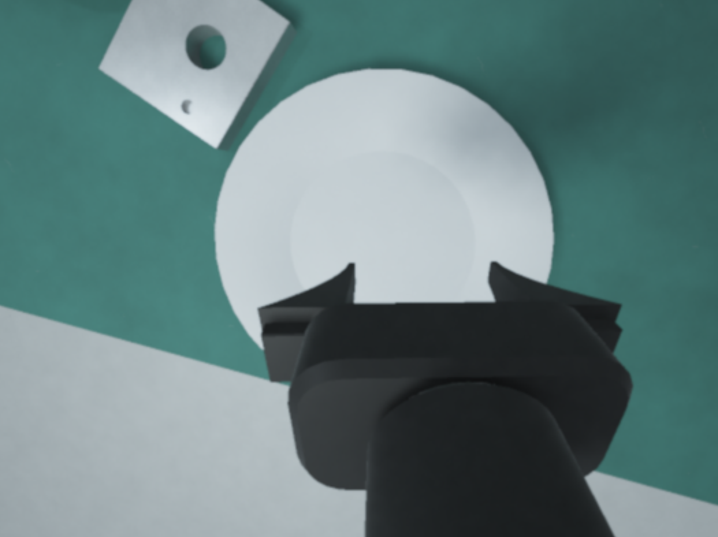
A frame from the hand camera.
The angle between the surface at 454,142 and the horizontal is 12 deg.
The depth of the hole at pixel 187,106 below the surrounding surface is 4 mm.
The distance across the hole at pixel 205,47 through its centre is 28 mm.
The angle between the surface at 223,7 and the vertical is 90 deg.
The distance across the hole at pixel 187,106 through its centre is 10 mm.
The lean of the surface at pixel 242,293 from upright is 80 deg.
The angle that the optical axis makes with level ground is 74 deg.
